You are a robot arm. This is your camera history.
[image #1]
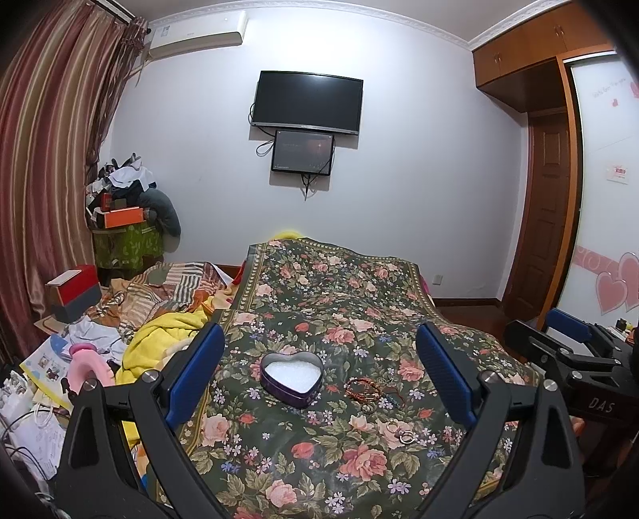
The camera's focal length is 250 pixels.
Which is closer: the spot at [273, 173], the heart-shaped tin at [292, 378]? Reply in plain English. Going with the heart-shaped tin at [292, 378].
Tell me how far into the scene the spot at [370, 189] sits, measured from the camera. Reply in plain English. The spot at [370, 189] sits about 168.6 centimetres away.
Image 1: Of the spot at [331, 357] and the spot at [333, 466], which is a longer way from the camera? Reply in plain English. Looks like the spot at [331, 357].
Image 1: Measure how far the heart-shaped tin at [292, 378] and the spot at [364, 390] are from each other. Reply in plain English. I get 12.2 centimetres.
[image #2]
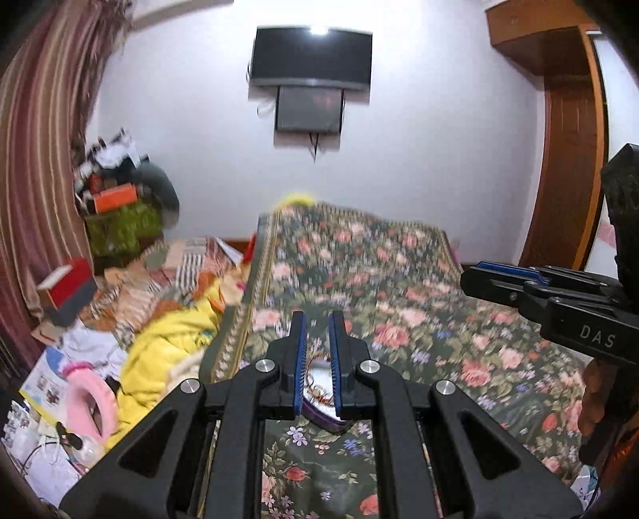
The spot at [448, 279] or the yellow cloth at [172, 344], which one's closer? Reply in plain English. the yellow cloth at [172, 344]
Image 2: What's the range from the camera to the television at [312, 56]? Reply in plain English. It's 111.6 centimetres away.
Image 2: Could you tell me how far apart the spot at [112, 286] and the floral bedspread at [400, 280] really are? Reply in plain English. Somewhere around 95.0 centimetres.
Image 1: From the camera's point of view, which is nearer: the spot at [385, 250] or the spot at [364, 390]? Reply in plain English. The spot at [364, 390] is in front.
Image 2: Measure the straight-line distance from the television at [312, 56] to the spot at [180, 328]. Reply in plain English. ~154.4 centimetres
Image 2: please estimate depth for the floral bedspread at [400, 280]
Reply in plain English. Close to 60.7 centimetres.
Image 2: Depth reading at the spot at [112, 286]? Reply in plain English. 64.1 centimetres.
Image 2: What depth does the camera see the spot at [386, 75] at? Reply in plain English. About 123.3 centimetres from the camera.
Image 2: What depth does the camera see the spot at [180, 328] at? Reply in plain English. About 40.8 centimetres.
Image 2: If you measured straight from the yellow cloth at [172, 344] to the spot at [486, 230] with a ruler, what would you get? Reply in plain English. ~223.7 centimetres
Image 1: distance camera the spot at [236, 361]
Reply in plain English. Roughly 37.5 centimetres.
